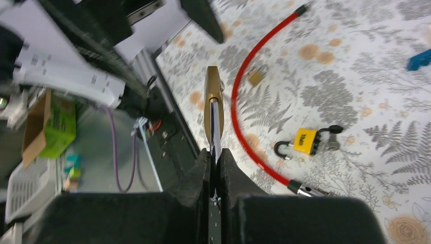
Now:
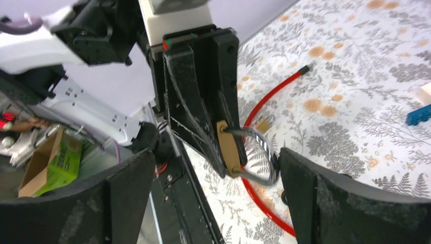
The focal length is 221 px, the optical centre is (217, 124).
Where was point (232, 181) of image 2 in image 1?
[225, 135]
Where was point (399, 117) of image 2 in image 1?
[400, 62]
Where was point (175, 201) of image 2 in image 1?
[172, 156]
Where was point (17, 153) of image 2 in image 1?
[12, 115]
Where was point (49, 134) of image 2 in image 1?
[39, 95]
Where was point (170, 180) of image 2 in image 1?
[165, 136]
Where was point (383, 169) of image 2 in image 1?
[376, 118]
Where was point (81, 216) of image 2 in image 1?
on the gripper
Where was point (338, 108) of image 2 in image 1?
[336, 54]
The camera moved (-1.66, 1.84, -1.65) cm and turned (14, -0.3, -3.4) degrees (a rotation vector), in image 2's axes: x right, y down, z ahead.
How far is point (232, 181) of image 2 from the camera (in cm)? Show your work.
Same point in image 1: (225, 135)
Lens distortion: small
Corrected for the turn = (225, 135) rotated by (-14, 0.3, 3.4) degrees = (224, 191)
Shift in y = 191 - 181 = 10 px
Pixels from centre = 191 - 124 = 67 px
Depth = (focal length · move down - pixels from centre · move ahead) / shift = (221 · 1.84 - 67 · (-1.65)) / 10 = (406.64 - (-110.55)) / 10 = 517.19 / 10 = 51.7 cm
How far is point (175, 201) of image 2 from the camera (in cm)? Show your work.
Same point in image 1: (172, 156)
Lens distortion: small
Corrected for the turn = (172, 156) rotated by (-14, 0.3, 3.4) degrees = (167, 211)
Shift in y = 211 - 201 = 10 px
Pixels from centre = 211 - 124 = 87 px
Depth = (focal length · move down - pixels from centre · move ahead) / shift = (221 · 1.84 - 87 · (-1.65)) / 10 = (406.64 - (-143.55)) / 10 = 550.19 / 10 = 55.0 cm
